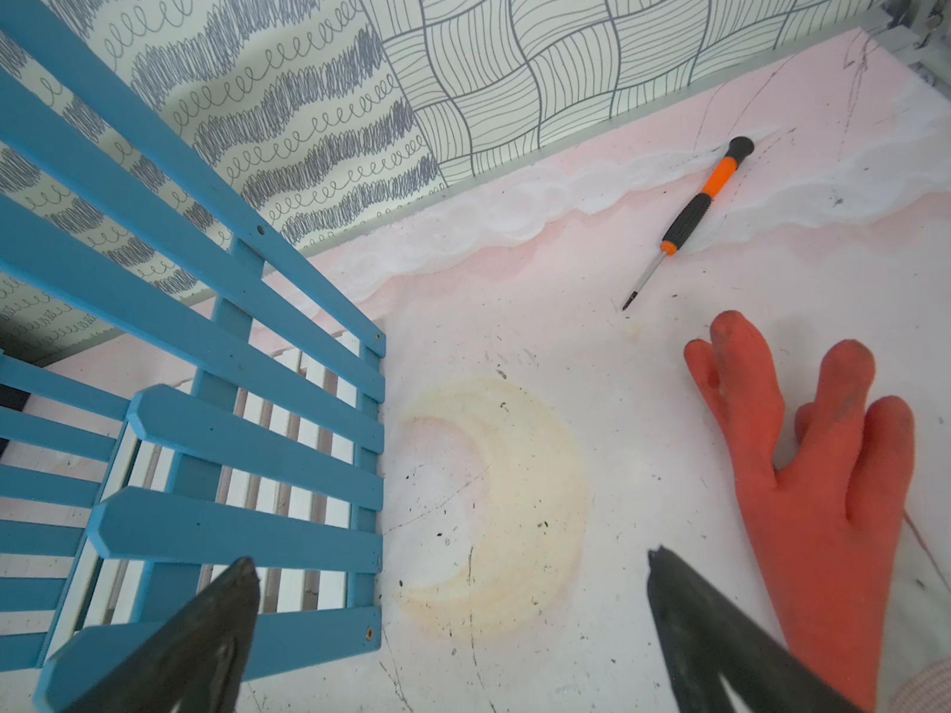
Query: For alignment with the orange glove at pixel (809, 482), is a rightward move of the end effector required? (yes/no)
Result: Yes
Query: How far away along the pointing direction is the orange-handled screwdriver at pixel (693, 210) from the gripper fingertips?
Result: Roughly 22.2 cm
Query: In the direction the fingers point, how far is the orange glove at pixel (809, 482) ahead of the jaws?
Result: Roughly 7.0 cm
Query: Tell me which way, left or right, the TCP should go for the orange-handled screwdriver at pixel (693, 210).
Result: Right
